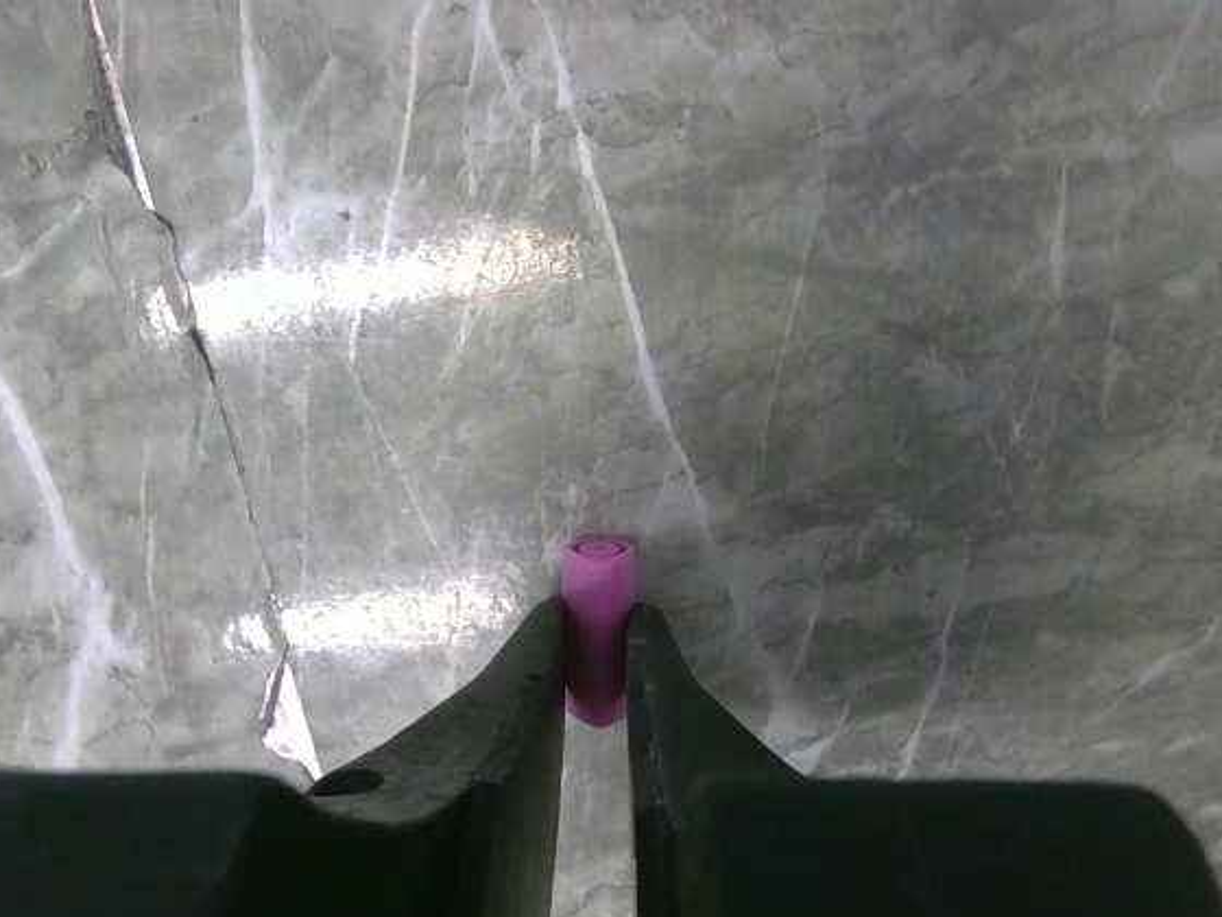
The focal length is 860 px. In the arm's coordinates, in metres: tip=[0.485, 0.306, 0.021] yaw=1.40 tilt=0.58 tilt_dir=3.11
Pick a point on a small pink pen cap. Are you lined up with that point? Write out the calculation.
Small pink pen cap: pixel (598, 575)
Where the gripper would land: (596, 625)
Error right in the picture ≈ 0.002 m
Error up in the picture ≈ 0.013 m
Picture right, in the arm's axes = (cos(yaw), sin(yaw)) = (cos(1.40), sin(1.40)) = (0.170, 0.985)
Picture up, in the arm's axes = (-sin(yaw), cos(yaw)) = (-0.985, 0.170)
Move = error right × picture right + error up × picture up = 0.002 × (0.170, 0.985) + 0.013 × (-0.985, 0.170) = (-0.012, 0.004) m
Goal = tip + move = (0.485, 0.306) + (-0.012, 0.004) = (0.473, 0.310) m
Distance to move = √((-0.012)² + 0.004²) = 0.013 m
Lined up (within 0.02 m)? 0.013 < 0.02, so yes
